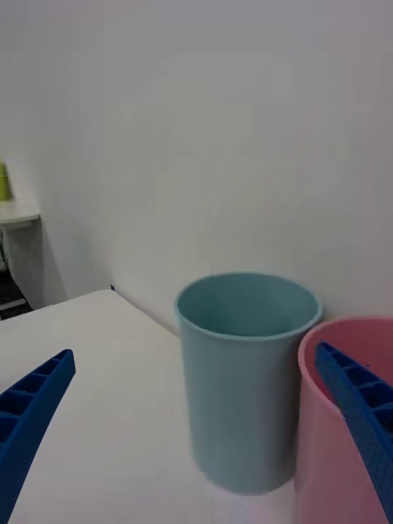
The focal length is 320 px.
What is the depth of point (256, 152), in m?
0.42
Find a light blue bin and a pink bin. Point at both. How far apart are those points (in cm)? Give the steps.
Light blue bin: pixel (241, 393), depth ≈ 32.2 cm
Pink bin: pixel (327, 458), depth ≈ 23.7 cm
Gap in the image plane ≈ 5.3 cm
Depth gap = 32.2 − 23.7 = 8.5 cm
Straight-line distance = √(gap in the image plane² + depth gap²) = √(5.3² + 8.5²) = 10.0 cm
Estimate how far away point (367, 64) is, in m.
0.29
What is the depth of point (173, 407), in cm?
51.1
